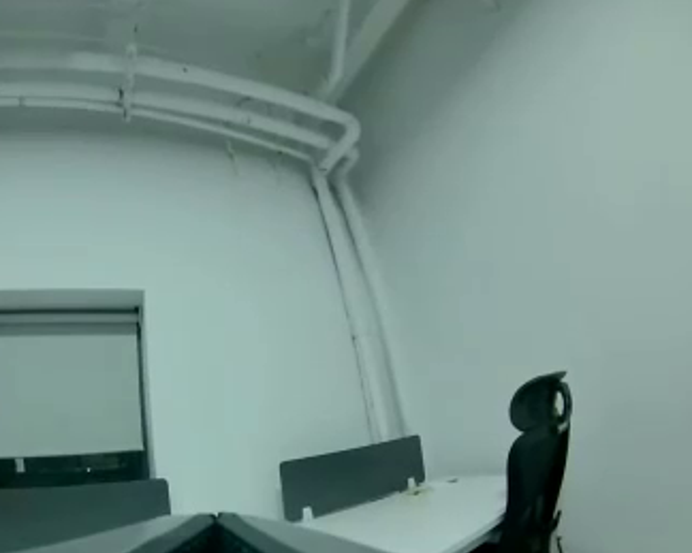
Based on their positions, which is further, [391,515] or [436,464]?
[436,464]

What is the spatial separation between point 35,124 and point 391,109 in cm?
216.0

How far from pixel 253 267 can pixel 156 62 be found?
3.681ft

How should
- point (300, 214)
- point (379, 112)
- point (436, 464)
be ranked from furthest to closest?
point (379, 112)
point (300, 214)
point (436, 464)

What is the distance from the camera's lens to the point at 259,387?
1.289 meters

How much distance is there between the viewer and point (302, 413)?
136.1 cm

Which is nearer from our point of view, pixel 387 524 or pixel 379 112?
pixel 387 524

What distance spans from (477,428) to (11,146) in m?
2.743

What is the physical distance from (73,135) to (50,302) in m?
1.001

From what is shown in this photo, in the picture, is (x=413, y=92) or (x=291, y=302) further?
(x=413, y=92)

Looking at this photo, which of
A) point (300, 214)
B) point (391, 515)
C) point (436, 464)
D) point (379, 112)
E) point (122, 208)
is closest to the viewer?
point (391, 515)

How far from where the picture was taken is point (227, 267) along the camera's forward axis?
58.73 inches

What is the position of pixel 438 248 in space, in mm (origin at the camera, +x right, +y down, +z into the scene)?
(501, -154, 1884)

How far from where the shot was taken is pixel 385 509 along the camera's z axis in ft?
3.636

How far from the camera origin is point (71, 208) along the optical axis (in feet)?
3.735

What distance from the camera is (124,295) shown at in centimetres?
114.0

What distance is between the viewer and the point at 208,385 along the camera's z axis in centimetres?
114.6

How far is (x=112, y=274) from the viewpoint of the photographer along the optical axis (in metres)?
1.114

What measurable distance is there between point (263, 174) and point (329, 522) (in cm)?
190.7

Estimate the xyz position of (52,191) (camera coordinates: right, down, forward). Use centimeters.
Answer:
(-128.3, -49.5, 111.6)

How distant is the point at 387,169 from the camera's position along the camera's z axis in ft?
7.278

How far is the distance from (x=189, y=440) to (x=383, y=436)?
945mm

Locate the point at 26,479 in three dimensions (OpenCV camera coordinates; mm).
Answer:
(-1139, 721, 637)
